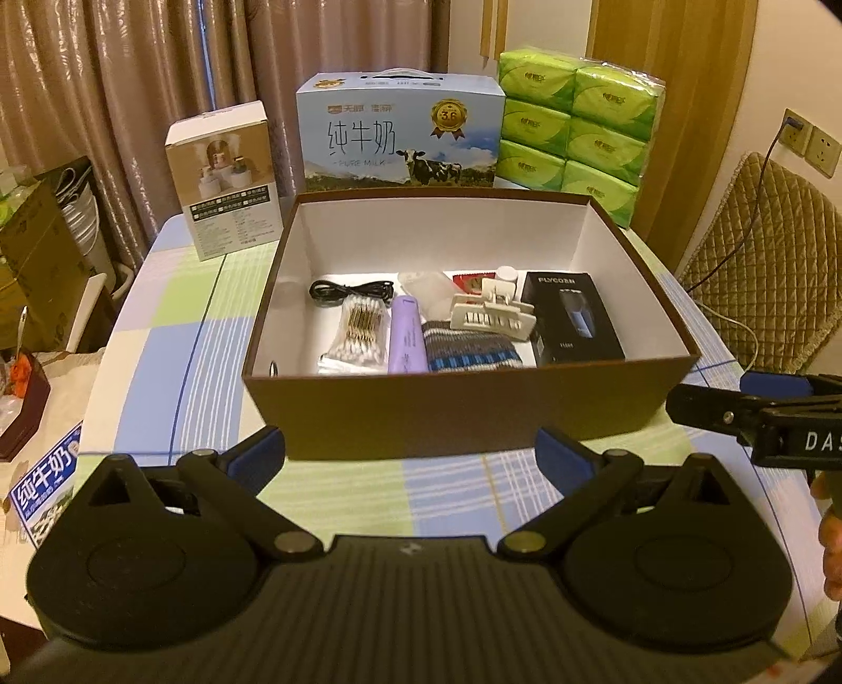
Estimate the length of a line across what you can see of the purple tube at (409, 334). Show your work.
Actual size ≈ 3.2 cm
Edge pixels: (390, 334), (422, 334)
Size in the image = 422 - 390 = 32 px
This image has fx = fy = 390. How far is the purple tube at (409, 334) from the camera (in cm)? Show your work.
Depth = focal length · actual size / size in the image = 390 · 3.2 / 32 = 39.0 cm
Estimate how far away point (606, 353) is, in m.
0.343
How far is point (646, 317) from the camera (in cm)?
32.6
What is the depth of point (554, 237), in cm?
45.0
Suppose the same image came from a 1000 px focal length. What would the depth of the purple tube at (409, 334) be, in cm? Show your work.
Depth = focal length · actual size / size in the image = 1000 · 3.2 / 32 = 100.0 cm
